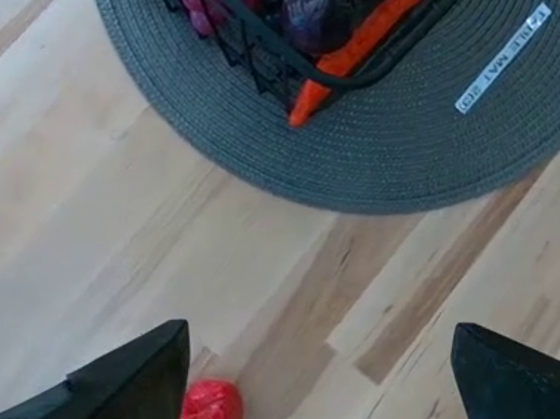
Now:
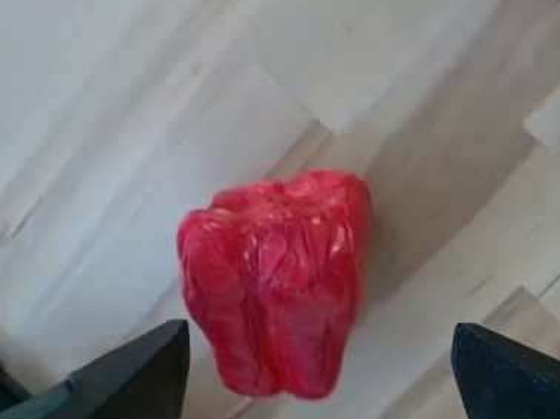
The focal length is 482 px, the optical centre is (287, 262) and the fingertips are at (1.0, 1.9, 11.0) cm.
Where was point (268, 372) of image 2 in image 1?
out of view
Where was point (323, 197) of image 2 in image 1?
[209, 402]
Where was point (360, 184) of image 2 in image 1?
[232, 388]
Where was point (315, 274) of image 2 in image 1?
out of view
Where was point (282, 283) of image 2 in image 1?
out of view
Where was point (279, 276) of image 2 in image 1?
out of view
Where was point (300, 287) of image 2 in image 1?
out of view
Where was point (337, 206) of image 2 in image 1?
[215, 413]
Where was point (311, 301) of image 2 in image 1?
out of view
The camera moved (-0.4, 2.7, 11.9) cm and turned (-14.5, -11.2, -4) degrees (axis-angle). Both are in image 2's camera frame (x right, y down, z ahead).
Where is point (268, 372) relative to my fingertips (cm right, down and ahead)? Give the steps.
Match in image 1: out of view, so can't triangulate
Depth ≈ 15.3 cm
Right of the camera = (x - centre x) · depth / focal length = (268 - 287) · 15.3 / 482 = -0.6 cm
Down from the camera = (y - centre y) · depth / focal length = (372 - 262) · 15.3 / 482 = 3.5 cm
Offset = (right, down, depth) - fingertips = (-0.6, 3.5, 15.3) - (1.0, 1.9, 11.0) = (-1.6, 1.6, 4.3) cm
Between the fingers? no
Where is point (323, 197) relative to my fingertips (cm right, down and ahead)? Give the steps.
Match in image 1: (209, 402)
Lens distortion: small
Corrected for the turn = (209, 402) rotated by (14.5, 11.2, 4) degrees = (301, 273)
Disparity in y = 273 - 197 = 76 px
Pixels from centre = 273 - 262 = 11 px
Depth = (focal length · move down - pixels from centre · move ahead) / disparity = (482 · 2.7 - 11 · 11.9) / 76 = (1301.4 - 130.9) / 76 = 1170.5 / 76 = 15.4 cm
Right of the camera = (x - centre x) · depth / focal length = (323 - 287) · 15.4 / 482 = 1.2 cm
Down from the camera = (y - centre y) · depth / focal length = (197 - 262) · 15.4 / 482 = -2.1 cm
Offset = (right, down, depth) - fingertips = (1.2, -2.1, 15.4) - (1.0, 1.9, 11.0) = (0.2, -4.0, 4.4) cm
Between the fingers? no
